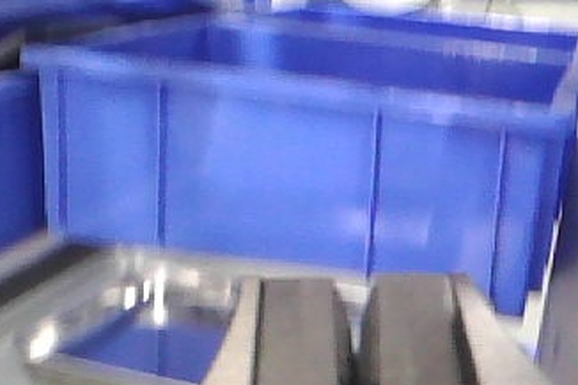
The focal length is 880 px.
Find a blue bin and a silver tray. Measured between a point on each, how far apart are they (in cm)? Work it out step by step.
Blue bin: pixel (307, 135), depth ~ 70.5 cm
Silver tray: pixel (94, 325), depth ~ 65.9 cm
Offset across the image ~ 21.0 cm
Depth offset = 70.5 - 65.9 = 4.6 cm
Distance = sqrt(offset across the image**2 + depth offset**2) = sqrt(21.0**2 + 4.6**2) = 21.5 cm
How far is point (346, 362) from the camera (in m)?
0.101
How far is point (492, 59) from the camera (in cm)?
98.1
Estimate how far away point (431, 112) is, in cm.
66.7
